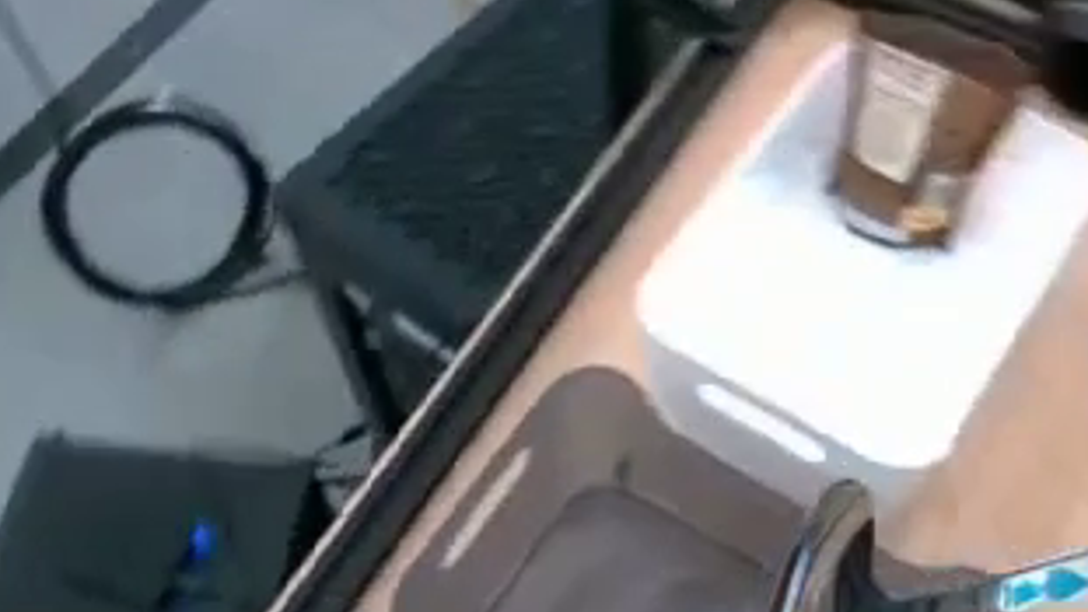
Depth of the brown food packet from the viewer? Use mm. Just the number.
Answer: 481
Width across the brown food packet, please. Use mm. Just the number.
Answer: 63
